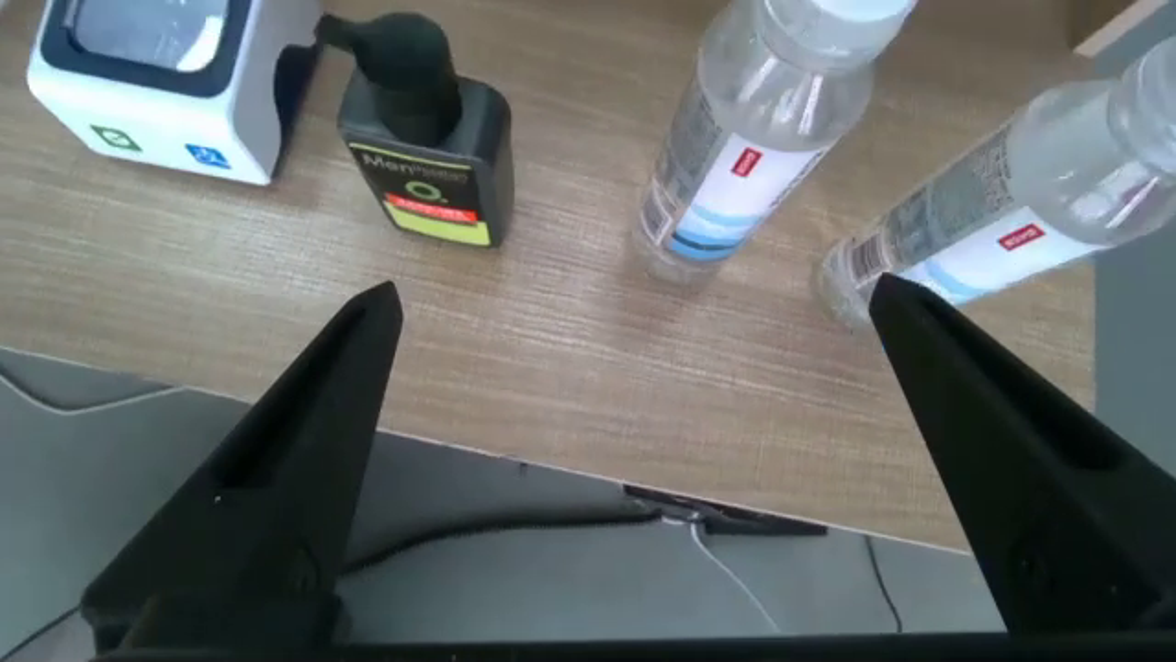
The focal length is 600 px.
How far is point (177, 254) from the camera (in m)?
0.31
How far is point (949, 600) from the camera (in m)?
1.09
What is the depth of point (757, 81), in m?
0.18
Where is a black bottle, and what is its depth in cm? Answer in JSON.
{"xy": [423, 116], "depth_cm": 21.8}
